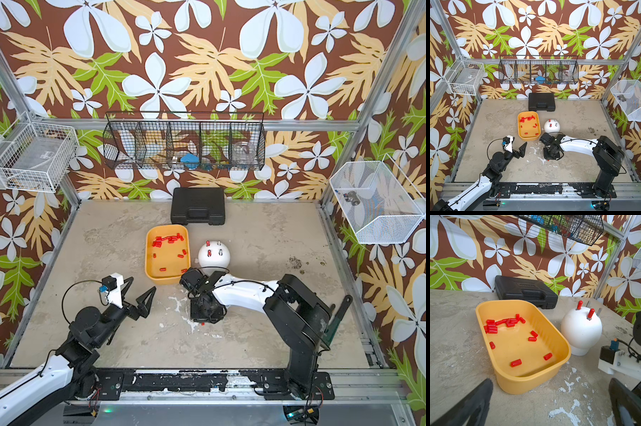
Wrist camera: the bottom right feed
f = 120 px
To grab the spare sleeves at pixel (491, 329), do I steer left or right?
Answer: Left.
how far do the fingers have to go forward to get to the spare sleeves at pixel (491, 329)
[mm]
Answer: Roughly 210 millimetres.
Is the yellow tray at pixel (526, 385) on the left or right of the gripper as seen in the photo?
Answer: Left.
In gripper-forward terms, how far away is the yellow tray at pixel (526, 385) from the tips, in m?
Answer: Roughly 0.07 metres.
